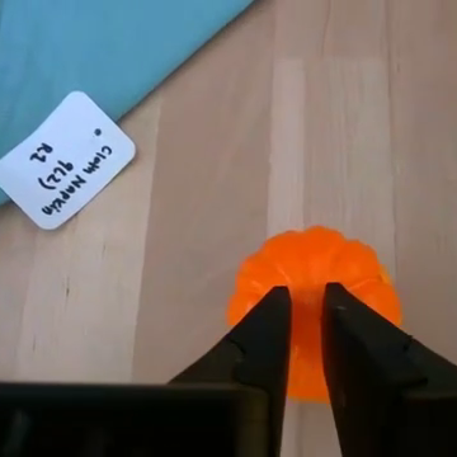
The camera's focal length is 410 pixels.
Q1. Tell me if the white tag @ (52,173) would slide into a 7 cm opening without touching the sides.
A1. yes

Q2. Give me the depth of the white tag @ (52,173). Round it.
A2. about 16 cm

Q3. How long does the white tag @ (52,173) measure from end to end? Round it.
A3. about 5 cm

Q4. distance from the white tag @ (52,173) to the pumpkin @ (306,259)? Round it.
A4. about 11 cm

